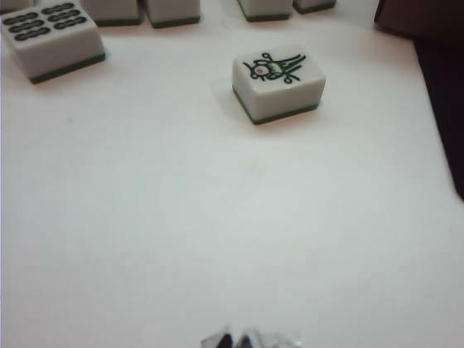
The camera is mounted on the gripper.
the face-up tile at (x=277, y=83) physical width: 49 millimetres
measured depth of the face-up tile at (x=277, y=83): 198 millimetres
